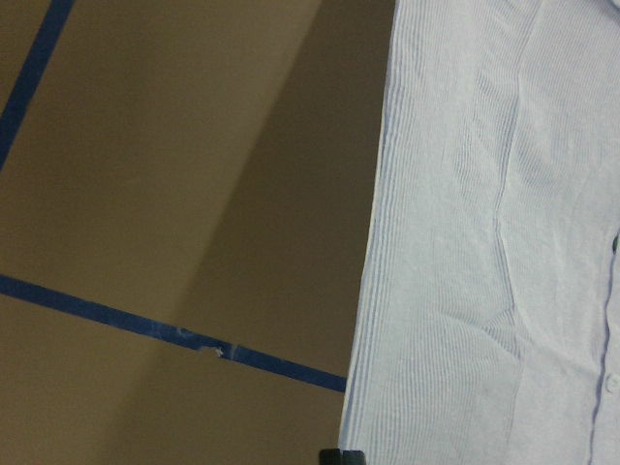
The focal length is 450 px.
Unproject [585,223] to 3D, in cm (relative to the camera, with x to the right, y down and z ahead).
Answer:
(20.4, -0.9, 33.4)

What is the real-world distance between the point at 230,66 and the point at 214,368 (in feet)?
0.59

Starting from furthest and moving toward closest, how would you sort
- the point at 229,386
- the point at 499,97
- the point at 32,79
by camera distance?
the point at 499,97 > the point at 229,386 > the point at 32,79

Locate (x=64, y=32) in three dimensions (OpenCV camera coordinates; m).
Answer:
(-0.130, -0.107, 0.237)

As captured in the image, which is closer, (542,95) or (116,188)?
(116,188)

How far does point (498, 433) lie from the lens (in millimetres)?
293

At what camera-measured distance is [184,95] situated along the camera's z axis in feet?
0.84

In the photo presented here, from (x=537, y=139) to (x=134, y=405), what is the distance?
1.035 ft

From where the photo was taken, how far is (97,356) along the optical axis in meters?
0.25

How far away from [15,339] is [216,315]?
104 mm

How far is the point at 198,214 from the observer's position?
26.4cm

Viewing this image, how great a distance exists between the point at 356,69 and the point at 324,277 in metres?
0.14

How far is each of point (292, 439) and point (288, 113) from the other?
0.20 m

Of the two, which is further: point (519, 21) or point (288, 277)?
point (519, 21)

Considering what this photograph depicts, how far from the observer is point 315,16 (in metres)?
0.28

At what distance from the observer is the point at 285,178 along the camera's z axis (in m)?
0.28

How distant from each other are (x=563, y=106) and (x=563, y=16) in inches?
2.56

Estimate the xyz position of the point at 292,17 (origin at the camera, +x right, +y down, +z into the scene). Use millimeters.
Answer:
(-11, -132, 273)

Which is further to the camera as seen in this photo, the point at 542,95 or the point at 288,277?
the point at 542,95

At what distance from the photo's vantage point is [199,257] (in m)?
0.27

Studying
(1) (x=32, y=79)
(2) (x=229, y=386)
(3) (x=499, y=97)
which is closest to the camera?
(1) (x=32, y=79)

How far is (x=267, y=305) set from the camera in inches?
11.01

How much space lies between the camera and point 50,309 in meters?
0.24
